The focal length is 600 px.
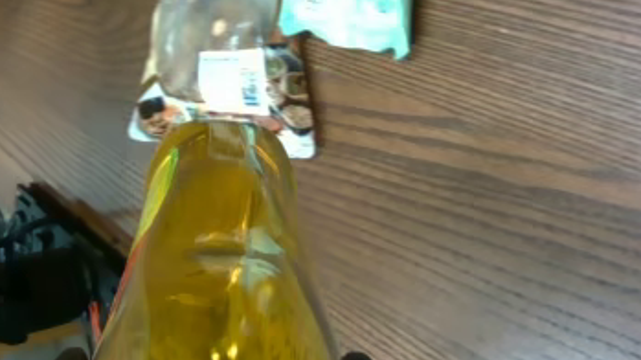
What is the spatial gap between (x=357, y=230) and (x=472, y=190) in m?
0.073

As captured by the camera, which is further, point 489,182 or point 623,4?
point 489,182

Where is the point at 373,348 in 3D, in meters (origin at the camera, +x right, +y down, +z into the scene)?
(0.029, 0.096, 0.351)

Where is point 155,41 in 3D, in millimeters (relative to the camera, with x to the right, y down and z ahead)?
(-116, -98, 404)

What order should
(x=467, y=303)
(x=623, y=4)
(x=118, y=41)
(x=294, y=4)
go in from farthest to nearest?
(x=118, y=41)
(x=294, y=4)
(x=467, y=303)
(x=623, y=4)

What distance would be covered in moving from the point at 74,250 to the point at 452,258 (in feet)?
1.069

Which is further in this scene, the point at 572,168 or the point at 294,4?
the point at 294,4

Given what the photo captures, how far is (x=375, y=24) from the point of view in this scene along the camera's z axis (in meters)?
0.310

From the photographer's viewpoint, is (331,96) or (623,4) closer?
(623,4)

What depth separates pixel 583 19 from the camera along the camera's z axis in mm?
273

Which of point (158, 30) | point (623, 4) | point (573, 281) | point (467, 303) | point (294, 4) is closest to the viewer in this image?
point (623, 4)

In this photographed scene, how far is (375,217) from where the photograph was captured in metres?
0.344

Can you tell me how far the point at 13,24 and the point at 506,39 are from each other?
0.528 meters

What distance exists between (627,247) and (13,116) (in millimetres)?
586

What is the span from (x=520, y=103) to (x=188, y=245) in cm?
23.5

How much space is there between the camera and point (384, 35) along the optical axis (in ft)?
1.020

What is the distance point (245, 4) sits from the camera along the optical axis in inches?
14.11

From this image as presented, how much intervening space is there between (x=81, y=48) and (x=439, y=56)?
0.352m

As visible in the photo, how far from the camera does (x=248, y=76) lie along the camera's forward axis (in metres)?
0.350

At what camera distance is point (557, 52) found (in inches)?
11.04

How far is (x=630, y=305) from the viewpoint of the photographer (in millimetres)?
272

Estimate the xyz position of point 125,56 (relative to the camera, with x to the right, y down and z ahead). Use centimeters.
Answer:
(-16.3, -10.4, 47.9)

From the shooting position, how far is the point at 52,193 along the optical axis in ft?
1.868
